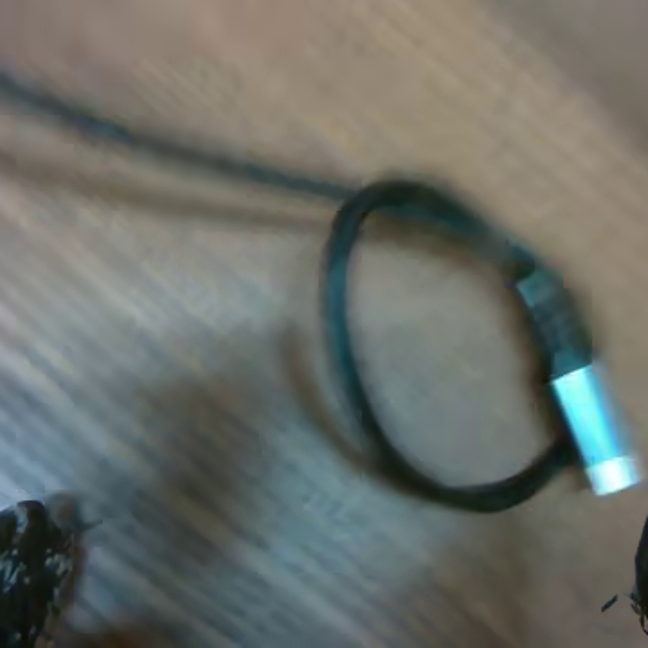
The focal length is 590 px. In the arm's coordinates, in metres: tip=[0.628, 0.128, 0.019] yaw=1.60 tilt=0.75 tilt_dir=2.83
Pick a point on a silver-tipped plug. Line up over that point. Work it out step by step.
Silver-tipped plug: pixel (589, 423)
Spot straight below the gripper: (320, 525)
Offset right in the picture ≈ 0.061 m
Offset up in the picture ≈ 0.022 m
Picture right, in the arm's axes = (cos(yaw), sin(yaw)) = (cos(1.60), sin(1.60)) = (-0.029, 1.000)
Picture up, in the arm's axes = (-sin(yaw), cos(yaw)) = (-1.000, -0.029)
Move = offset right * picture right + offset up * picture up = 0.061 * (-0.029, 1.000) + 0.022 * (-1.000, -0.029) = (-0.024, 0.060) m
New position = tip + move = (0.628, 0.128) + (-0.024, 0.060) = (0.604, 0.188) m
Distance to move = sqrt((-0.024)^2 + 0.060^2) = 0.065 m
Lined up to begin with (within 0.02 m)? 0.065 >= 0.02, so no
